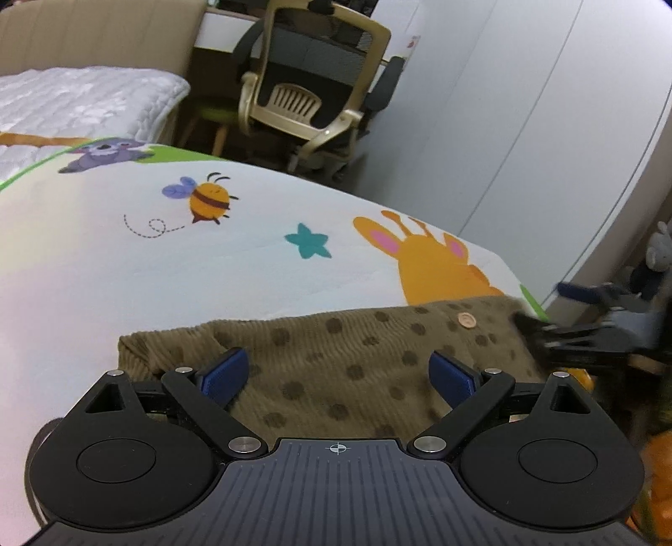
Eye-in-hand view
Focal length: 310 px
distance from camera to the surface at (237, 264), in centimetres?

23.8cm

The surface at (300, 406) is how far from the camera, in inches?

5.3in

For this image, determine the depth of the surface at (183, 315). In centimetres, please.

18.3cm

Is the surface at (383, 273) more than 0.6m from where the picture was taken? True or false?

False

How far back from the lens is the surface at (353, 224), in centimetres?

35.0cm

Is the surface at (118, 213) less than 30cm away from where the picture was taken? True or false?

True

